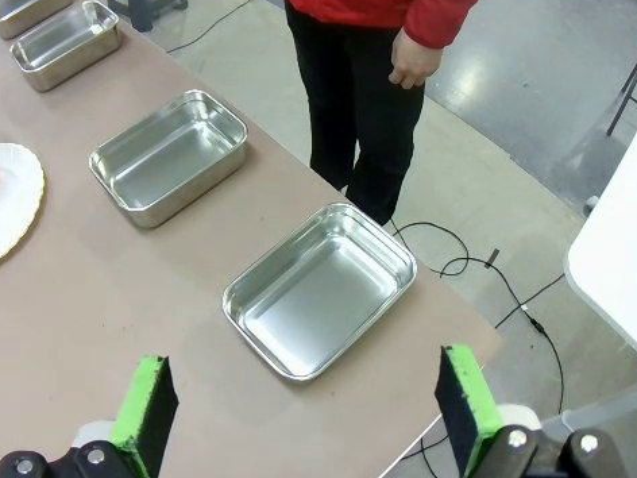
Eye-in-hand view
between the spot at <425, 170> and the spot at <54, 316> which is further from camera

the spot at <425, 170>

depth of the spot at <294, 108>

1930 millimetres

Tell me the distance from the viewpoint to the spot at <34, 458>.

82 millimetres

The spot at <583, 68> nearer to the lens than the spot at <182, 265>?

no

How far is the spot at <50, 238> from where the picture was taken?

562 millimetres

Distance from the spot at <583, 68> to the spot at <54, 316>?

2560 millimetres

